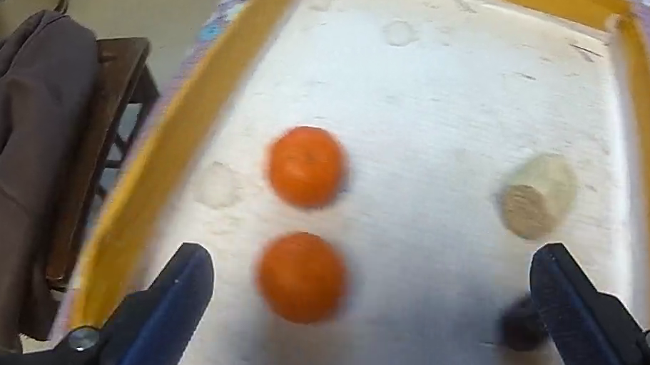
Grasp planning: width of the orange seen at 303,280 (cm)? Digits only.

3.3

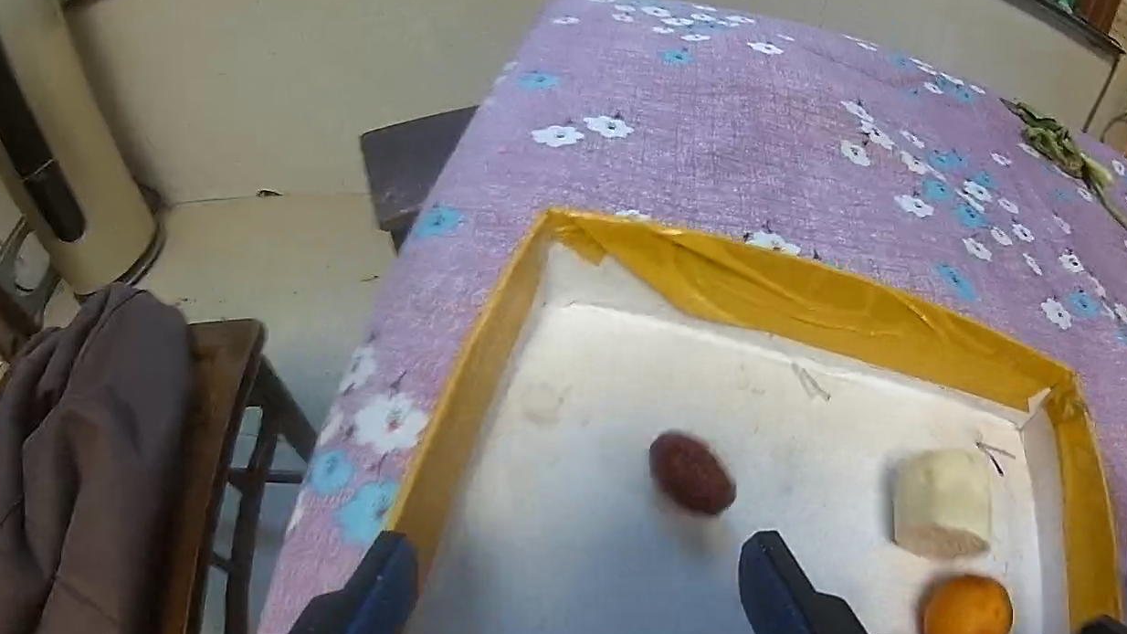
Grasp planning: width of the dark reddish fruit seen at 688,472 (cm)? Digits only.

1.9

